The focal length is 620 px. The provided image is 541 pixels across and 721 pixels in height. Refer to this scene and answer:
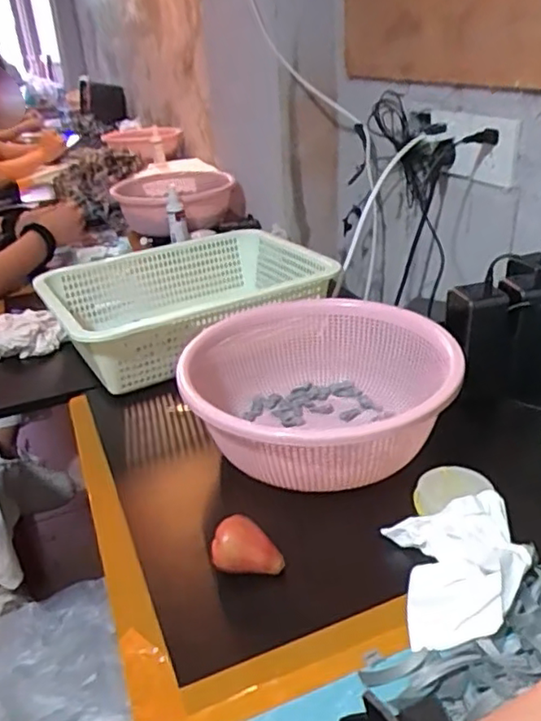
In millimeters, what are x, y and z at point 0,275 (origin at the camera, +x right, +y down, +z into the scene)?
(-458, -144, 1062)

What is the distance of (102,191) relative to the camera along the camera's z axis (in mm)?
1517

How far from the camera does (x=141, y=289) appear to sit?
3.347 ft

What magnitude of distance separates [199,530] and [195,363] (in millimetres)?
297

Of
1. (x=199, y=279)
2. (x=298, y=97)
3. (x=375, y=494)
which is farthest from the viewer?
(x=298, y=97)

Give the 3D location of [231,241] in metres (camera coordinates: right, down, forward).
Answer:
(-0.067, -0.204, 1.068)

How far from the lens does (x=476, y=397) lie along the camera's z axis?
763mm

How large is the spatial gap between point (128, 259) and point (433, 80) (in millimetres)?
555

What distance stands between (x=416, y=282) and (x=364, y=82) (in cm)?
38.0

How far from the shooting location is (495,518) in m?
0.550

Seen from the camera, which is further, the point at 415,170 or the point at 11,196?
the point at 11,196

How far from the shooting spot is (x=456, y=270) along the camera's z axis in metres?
1.000

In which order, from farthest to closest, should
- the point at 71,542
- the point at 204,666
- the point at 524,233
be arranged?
the point at 71,542
the point at 524,233
the point at 204,666

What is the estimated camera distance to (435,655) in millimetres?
445

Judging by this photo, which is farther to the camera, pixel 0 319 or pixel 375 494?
pixel 0 319

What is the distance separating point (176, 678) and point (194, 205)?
3.681 ft

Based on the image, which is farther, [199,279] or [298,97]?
[298,97]

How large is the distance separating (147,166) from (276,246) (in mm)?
1222

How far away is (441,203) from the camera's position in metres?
1.008

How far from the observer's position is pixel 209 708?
1.401 feet

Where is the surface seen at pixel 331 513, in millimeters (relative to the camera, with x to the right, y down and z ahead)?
(59, 147, 602)

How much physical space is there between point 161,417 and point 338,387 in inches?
8.90

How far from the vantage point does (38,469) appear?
1.463 m
